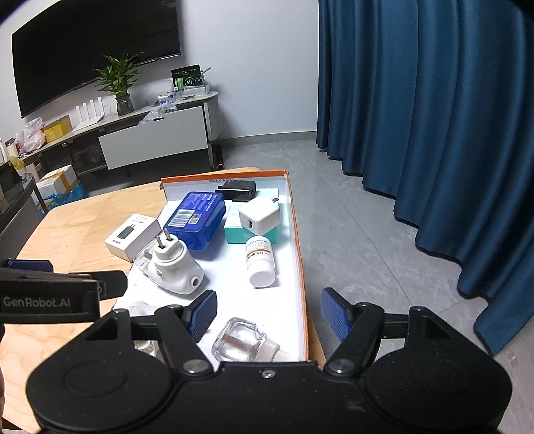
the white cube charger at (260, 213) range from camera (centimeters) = 30
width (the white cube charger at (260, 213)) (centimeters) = 5
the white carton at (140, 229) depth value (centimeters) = 33
